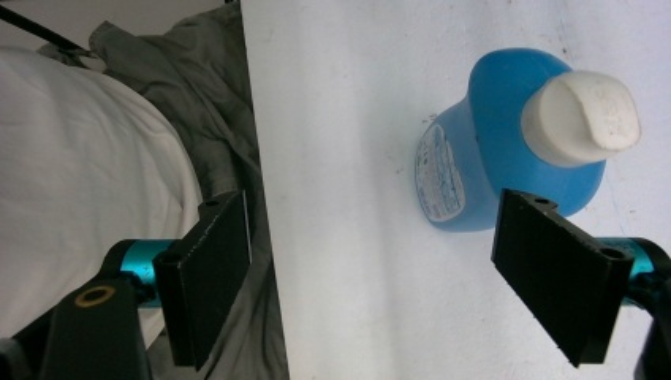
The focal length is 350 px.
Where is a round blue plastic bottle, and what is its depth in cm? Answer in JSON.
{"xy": [477, 160], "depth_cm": 15.1}
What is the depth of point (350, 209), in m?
0.305
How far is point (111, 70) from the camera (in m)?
0.338
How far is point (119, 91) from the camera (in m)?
0.326
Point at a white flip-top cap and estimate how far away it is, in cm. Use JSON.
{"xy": [581, 127], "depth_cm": 10.5}
